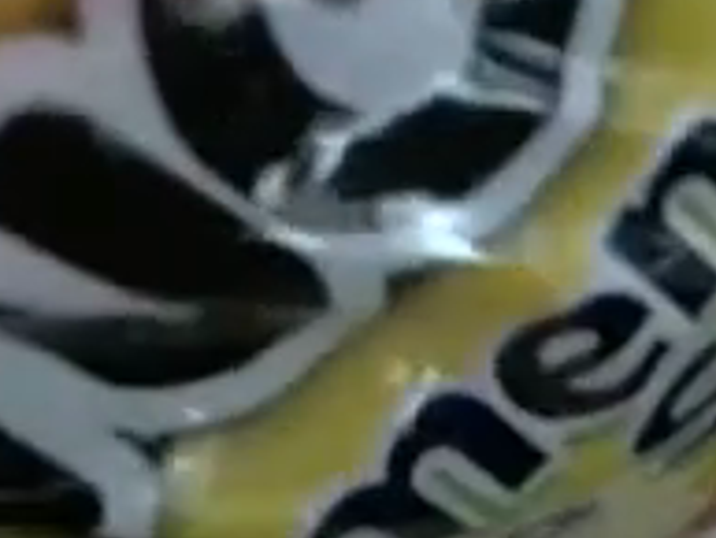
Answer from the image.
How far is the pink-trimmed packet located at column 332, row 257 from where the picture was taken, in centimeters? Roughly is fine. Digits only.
5
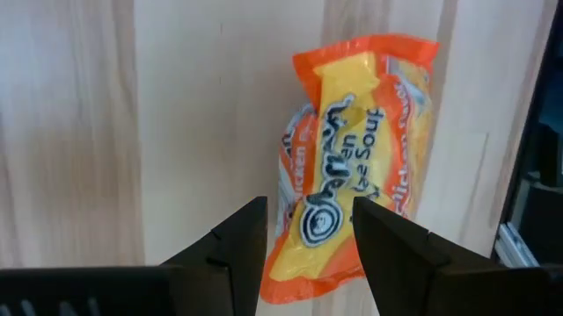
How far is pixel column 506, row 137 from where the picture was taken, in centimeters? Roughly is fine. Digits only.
26
